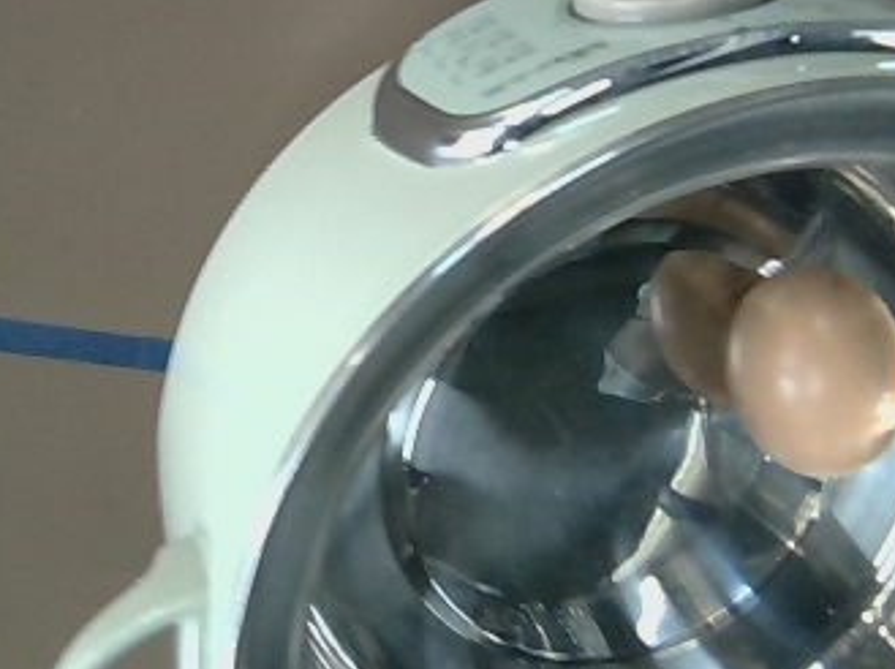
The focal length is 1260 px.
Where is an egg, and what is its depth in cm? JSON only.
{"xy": [814, 341], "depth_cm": 29.5}
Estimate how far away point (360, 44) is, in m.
0.331
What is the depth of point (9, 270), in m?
0.336
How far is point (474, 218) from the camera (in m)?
0.207
